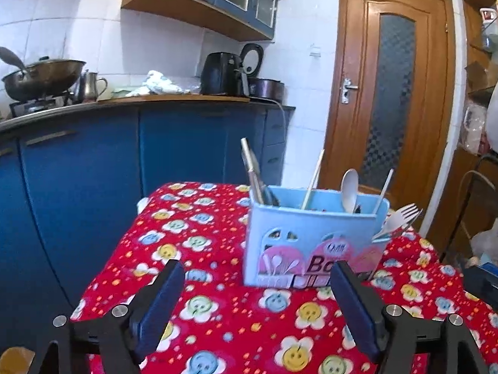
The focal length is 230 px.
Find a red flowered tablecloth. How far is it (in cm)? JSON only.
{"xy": [250, 327], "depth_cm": 21.1}
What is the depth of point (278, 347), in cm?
19.3
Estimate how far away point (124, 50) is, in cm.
83.9
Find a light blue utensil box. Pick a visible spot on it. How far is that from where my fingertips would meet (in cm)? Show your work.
Where the fingertips would meet: pixel (259, 262), depth ~ 13.1 cm
Light blue utensil box: pixel (314, 241), depth ~ 24.8 cm
Ahead = object depth - fingertip depth = 24.8 - 13.1 = 11.7 cm
Right of the fingertips ~ 6.0 cm
Down from the fingertips ~ 0.9 cm
Total distance = sqrt(ahead**2 + right**2 + down**2) = sqrt(11.7**2 + 6.0**2 + 0.9**2) = 13.2 cm
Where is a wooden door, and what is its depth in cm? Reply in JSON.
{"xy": [389, 113], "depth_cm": 129.0}
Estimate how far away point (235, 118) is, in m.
1.052
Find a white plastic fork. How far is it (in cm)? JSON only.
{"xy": [402, 216], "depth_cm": 26.5}
